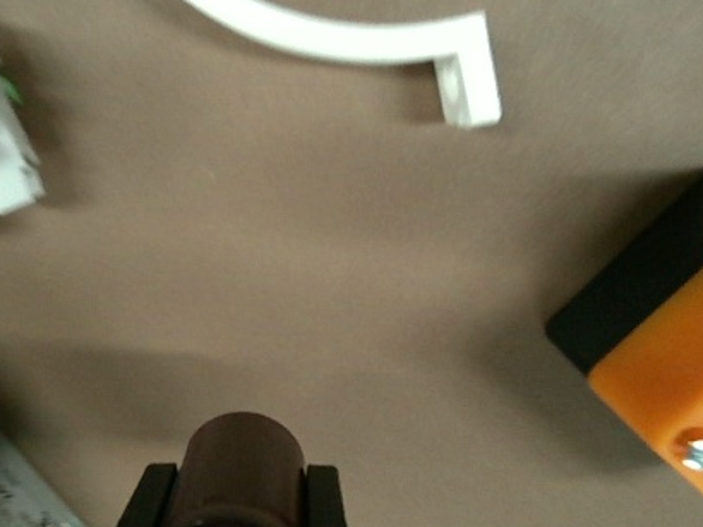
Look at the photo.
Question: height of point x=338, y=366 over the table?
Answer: Its height is 0.0 centimetres.

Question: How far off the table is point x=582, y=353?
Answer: It's 2.2 centimetres up.

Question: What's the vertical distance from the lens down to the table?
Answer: It's 18.0 centimetres up.

